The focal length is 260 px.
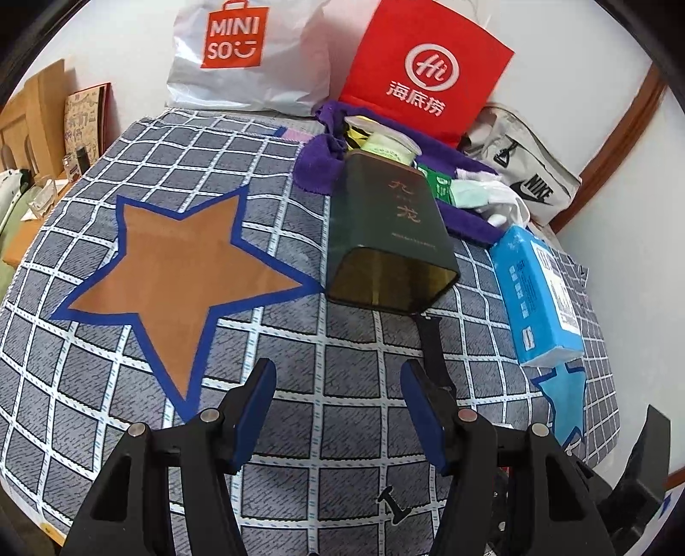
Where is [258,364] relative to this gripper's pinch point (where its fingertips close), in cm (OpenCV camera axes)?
(-3.4, -0.6, -2.3)

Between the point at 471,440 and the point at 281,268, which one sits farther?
the point at 281,268

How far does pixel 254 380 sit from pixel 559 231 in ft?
3.037

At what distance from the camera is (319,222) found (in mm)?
221

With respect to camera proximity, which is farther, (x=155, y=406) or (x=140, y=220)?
(x=140, y=220)

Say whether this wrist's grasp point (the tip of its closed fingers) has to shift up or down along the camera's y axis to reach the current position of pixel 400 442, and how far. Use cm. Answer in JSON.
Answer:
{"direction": "down", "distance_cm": 5.9}

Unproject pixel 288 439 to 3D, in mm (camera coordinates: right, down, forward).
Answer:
(-28, 79, 129)

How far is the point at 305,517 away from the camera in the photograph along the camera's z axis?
0.107 meters

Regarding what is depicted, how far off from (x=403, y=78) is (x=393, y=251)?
35.1 centimetres

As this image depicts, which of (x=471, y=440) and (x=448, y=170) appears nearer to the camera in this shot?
(x=471, y=440)

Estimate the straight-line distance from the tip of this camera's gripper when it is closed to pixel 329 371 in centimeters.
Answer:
3.0

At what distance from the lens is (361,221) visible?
0.487ft

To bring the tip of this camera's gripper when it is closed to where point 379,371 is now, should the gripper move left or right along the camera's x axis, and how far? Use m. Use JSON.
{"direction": "right", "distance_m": 0.027}

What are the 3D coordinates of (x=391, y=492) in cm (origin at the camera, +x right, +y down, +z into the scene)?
(3.3, 12.0, 12.7)

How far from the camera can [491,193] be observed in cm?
28.8

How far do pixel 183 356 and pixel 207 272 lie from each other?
6.1 cm

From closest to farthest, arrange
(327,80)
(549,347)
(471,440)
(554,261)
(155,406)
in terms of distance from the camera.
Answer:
(471,440) → (155,406) → (549,347) → (554,261) → (327,80)

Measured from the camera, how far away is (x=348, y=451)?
135 mm

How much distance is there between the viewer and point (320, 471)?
12.5cm

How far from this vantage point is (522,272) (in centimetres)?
23.5

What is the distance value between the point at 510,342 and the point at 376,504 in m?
0.209

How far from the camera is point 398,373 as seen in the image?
17.3cm

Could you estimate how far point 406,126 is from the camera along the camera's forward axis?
0.351 metres

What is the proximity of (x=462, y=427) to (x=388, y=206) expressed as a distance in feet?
0.451

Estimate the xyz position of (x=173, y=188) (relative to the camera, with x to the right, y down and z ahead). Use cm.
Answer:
(-15.0, -9.9, 19.0)

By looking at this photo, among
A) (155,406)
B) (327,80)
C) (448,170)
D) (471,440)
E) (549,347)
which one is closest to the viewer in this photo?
(471,440)

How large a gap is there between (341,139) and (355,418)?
0.288 m
